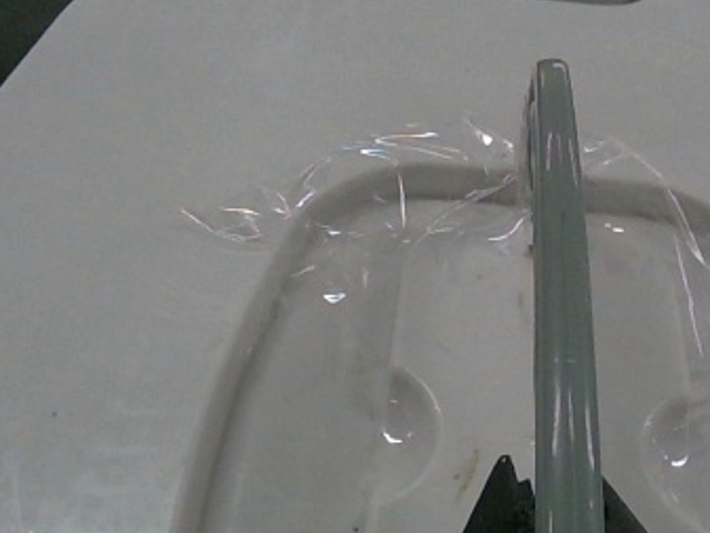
Input: What is the true 3D distance from the arched grey handle seen at (x=557, y=325) to the surface at (x=679, y=426)? Answer in a sentence.
Output: The distance of the arched grey handle seen at (x=557, y=325) from the surface at (x=679, y=426) is about 60mm.
Input: What is the true 3D distance from the surface at (x=104, y=156) to the surface at (x=213, y=237)? Answer in a sentence.
Output: The distance of the surface at (x=104, y=156) from the surface at (x=213, y=237) is about 32mm.
Input: What is the true 3D distance from the surface at (x=481, y=336) to the white lid seen at (x=95, y=199)? Answer in a sentence.
Output: The distance of the surface at (x=481, y=336) from the white lid seen at (x=95, y=199) is about 75mm.
Input: What is the true 3D distance from the surface at (x=645, y=498) to the surface at (x=302, y=472)? Answer in a sentence.
Output: The distance of the surface at (x=645, y=498) from the surface at (x=302, y=472) is about 51mm.
Input: From the camera's point of view, how much farther is the surface at (x=645, y=498) than the arched grey handle seen at (x=557, y=325)? Answer in a sentence.
Output: How much farther the surface at (x=645, y=498) is than the arched grey handle seen at (x=557, y=325) from the camera: 38mm.
Input: What's the distance from my viewpoint to the surface at (x=481, y=336)? Tell me briefly.
Output: The depth of the surface at (x=481, y=336) is 146mm.
